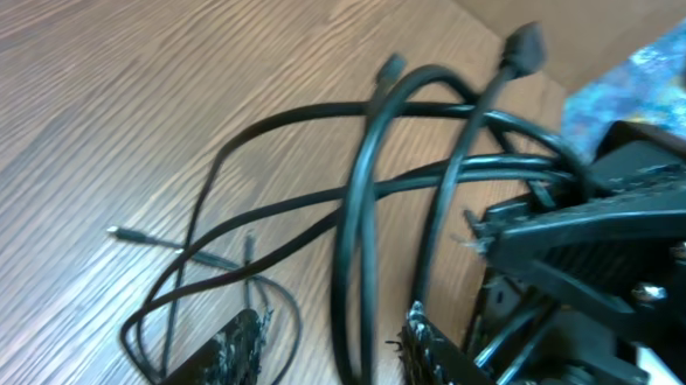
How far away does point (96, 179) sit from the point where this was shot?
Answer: approximately 355 mm
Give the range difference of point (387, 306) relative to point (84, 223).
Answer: approximately 81 mm
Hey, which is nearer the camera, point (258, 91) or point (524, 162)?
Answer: point (524, 162)
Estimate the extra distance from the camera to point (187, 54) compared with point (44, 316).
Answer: approximately 148 mm
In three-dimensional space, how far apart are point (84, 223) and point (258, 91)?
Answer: approximately 238 mm
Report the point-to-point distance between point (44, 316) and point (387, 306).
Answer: approximately 315 mm
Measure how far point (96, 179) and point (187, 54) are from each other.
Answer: approximately 185 mm
